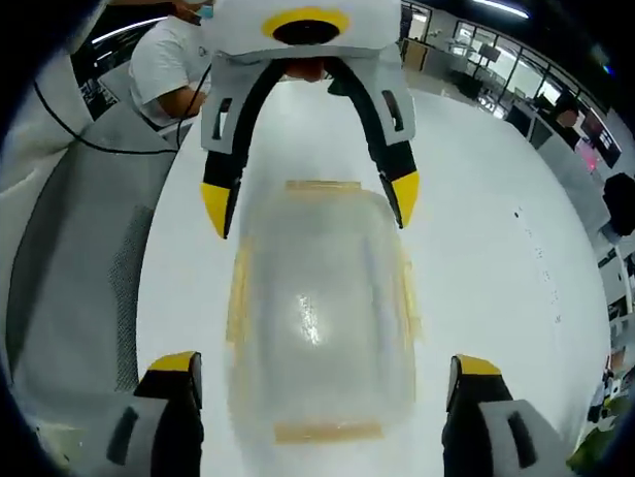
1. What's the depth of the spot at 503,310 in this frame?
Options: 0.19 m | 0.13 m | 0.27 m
0.19 m
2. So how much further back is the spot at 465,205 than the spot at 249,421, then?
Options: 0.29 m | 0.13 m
0.13 m
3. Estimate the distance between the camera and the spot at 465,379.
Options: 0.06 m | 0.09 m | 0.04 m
0.06 m
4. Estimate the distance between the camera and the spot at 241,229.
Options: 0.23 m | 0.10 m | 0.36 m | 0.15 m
0.23 m
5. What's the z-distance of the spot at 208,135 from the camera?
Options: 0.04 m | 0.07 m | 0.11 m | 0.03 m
0.11 m
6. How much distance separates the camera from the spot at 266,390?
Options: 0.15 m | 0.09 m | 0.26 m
0.15 m
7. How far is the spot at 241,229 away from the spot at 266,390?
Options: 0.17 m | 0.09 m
0.17 m
